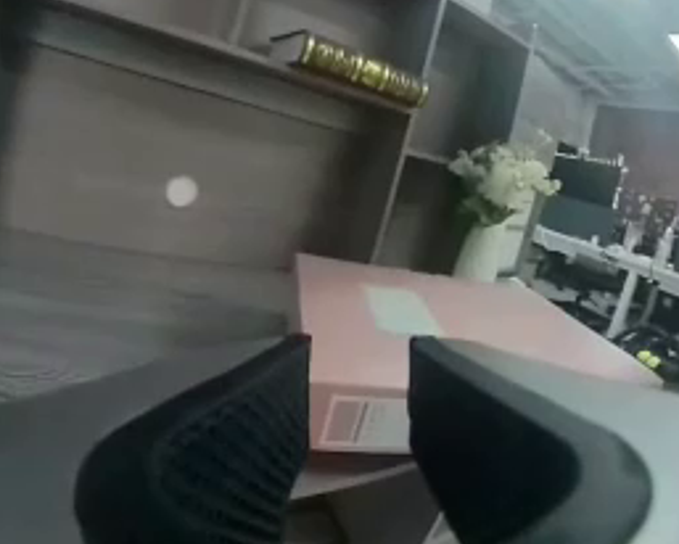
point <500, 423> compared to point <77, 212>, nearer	Point <500, 423>
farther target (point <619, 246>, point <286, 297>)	Point <619, 246>
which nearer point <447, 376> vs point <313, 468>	Point <447, 376>
